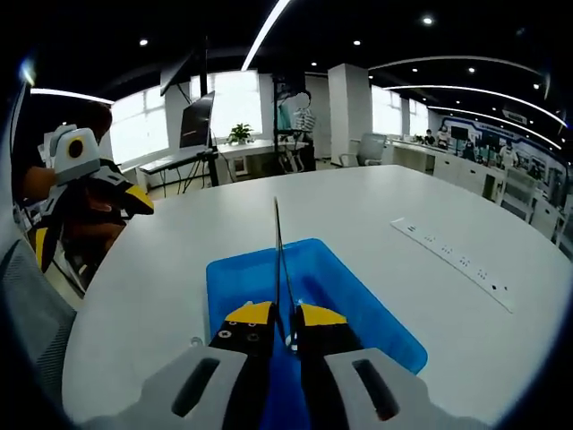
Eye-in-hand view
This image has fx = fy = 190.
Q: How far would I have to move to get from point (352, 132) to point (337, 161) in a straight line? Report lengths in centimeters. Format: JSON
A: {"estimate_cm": 81}
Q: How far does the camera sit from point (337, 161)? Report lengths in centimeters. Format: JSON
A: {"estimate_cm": 421}
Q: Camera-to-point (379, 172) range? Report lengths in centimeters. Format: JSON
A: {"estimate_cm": 71}
